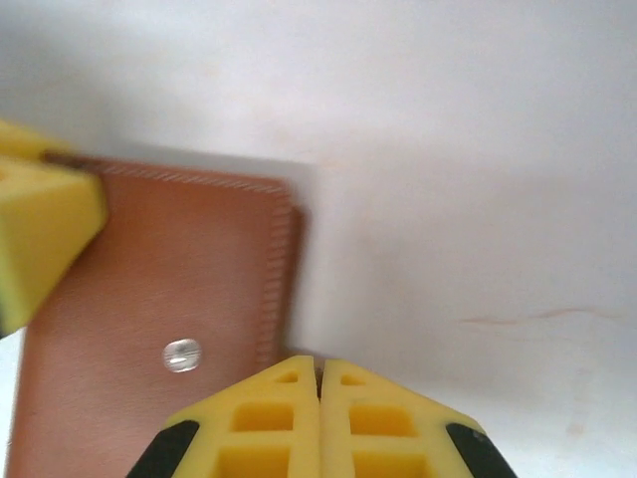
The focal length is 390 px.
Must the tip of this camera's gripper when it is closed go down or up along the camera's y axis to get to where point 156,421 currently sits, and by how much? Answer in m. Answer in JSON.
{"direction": "down", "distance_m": 0.018}

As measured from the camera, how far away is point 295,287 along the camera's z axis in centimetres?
11.9

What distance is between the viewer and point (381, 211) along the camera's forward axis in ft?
0.38

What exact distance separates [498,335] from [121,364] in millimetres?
109

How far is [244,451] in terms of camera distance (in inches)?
2.28

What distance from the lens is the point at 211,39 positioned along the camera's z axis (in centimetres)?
11.8

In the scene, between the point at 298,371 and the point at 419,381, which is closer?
the point at 298,371

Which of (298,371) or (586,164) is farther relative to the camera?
(586,164)

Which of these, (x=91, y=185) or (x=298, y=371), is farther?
(x=91, y=185)

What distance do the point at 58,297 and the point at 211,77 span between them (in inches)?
3.09

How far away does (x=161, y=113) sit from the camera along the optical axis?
12.1cm

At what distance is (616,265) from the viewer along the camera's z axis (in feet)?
0.36

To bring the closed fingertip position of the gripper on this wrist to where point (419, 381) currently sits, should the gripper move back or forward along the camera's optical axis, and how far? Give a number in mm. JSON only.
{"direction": "forward", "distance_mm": 22}

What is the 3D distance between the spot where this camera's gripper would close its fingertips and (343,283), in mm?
32

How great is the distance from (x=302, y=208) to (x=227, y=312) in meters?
0.04

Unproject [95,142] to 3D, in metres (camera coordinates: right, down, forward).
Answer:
(-0.070, -0.031, 0.123)

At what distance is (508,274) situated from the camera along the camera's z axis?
0.11 m

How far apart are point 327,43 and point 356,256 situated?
0.06 meters

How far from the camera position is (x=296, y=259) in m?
0.12

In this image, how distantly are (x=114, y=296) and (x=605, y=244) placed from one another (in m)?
0.14

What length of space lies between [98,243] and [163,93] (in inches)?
1.96

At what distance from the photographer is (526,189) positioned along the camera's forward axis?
111mm

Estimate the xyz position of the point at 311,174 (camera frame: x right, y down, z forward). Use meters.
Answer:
(-0.002, -0.019, 0.117)

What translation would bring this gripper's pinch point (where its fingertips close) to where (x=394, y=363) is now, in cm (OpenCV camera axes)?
(2.2, 0.4, 2.3)

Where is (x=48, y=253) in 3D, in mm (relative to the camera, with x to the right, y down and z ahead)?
(-63, 3, 91)
